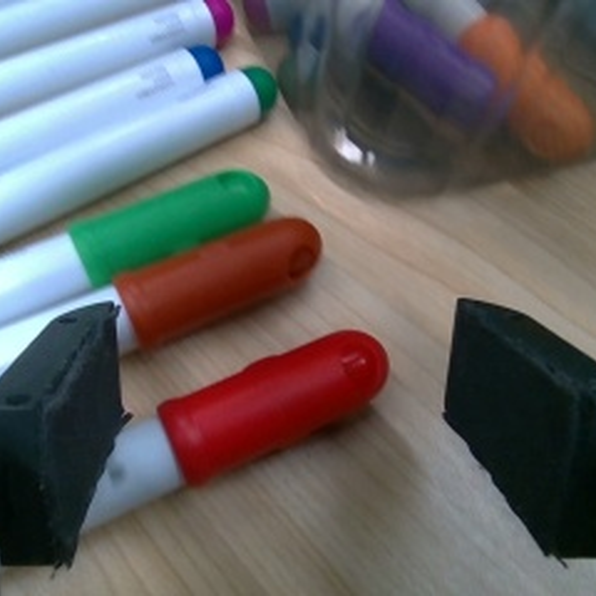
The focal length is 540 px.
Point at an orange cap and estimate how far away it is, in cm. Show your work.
Location: (199, 286)
Endpoints: (128, 313), (319, 243)
Apparent size = √((319 - 128)² + (313 - 243)²) = 203 px
Real size ≈ 4.5 cm
Depth = focal length · real size / apparent size = 540 · 4.5 / 203 = 12.0 cm
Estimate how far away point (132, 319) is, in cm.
11.0
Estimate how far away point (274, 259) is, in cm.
11.7
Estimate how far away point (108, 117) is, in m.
0.138
